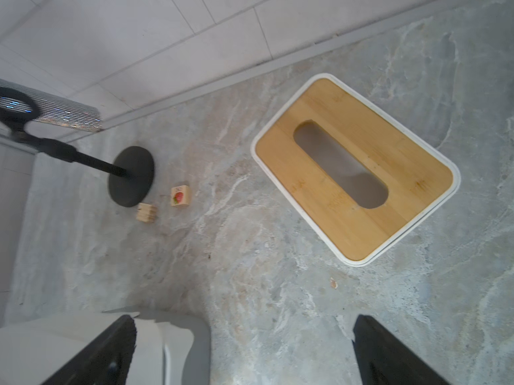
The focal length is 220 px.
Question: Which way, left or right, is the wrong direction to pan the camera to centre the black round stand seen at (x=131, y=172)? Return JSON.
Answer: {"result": "right"}

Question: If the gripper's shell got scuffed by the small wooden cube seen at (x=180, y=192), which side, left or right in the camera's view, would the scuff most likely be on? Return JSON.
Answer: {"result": "left"}

